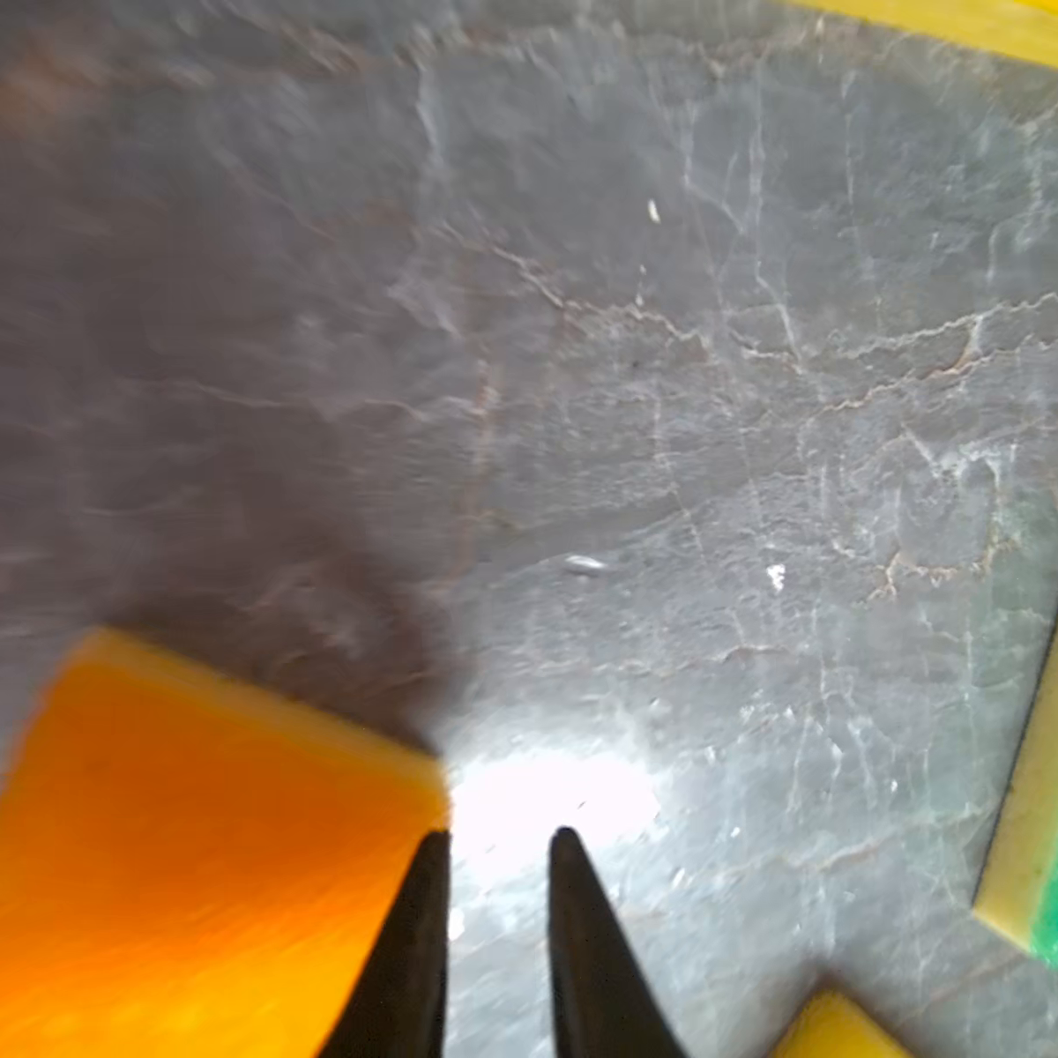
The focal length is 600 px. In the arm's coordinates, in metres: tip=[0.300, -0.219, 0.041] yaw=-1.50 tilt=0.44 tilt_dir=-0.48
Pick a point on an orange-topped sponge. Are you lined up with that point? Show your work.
Orange-topped sponge: pixel (174, 890)
Going straight down, the gripper lands at: (457, 770)
Offset right in the image: about -0.048 m
Offset up in the image: about -0.002 m
Image right, in the arm's axes = (cos(yaw), sin(yaw)) = (cos(-1.50), sin(-1.50)) = (0.071, -0.997)
Image up, in the arm's axes = (-sin(yaw), cos(yaw)) = (0.997, 0.071)
Move = offset right * image right + offset up * image up = -0.048 * (0.071, -0.997) + (-0.002) * (0.997, 0.071) = (-0.005, 0.048) m
Target = tip + move = (0.300, -0.219) + (-0.005, 0.048) = (0.295, -0.171) m
Length of the move = sqrt((-0.005)^2 + 0.048^2) = 0.048 m
Lined up (within 0.02 m)? 0.048 >= 0.02, so no
